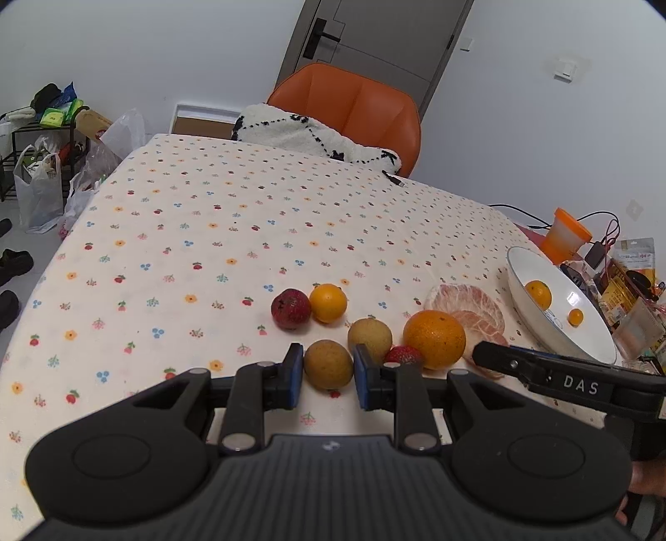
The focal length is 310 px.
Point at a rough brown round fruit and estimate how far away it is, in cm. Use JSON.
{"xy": [327, 361], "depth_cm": 15.1}
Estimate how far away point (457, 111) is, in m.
1.384
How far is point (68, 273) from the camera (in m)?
0.152
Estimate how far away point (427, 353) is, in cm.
18.4
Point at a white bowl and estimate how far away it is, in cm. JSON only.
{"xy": [588, 341], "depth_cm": 30.5}
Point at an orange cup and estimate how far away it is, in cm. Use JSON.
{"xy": [567, 235], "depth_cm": 48.8}
